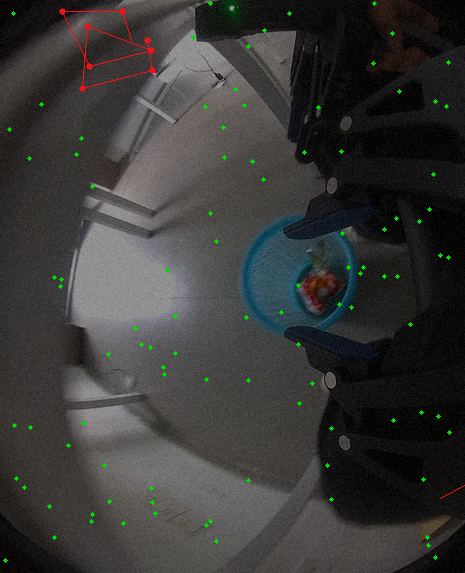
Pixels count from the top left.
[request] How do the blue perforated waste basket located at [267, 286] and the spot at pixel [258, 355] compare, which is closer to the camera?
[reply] the blue perforated waste basket located at [267, 286]
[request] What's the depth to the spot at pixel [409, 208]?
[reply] 20.4 centimeters
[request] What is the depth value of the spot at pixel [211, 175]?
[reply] 106.4 centimeters
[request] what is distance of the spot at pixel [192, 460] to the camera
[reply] 70.8 centimeters
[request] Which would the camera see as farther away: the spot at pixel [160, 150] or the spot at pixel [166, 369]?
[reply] the spot at pixel [160, 150]
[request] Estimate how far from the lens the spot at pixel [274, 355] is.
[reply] 72.1 centimeters
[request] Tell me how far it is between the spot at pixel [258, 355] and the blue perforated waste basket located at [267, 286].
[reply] 29.1 centimeters
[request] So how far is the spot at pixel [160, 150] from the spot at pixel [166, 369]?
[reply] 168.7 centimeters
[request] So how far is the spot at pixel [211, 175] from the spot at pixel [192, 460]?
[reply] 138.4 centimeters
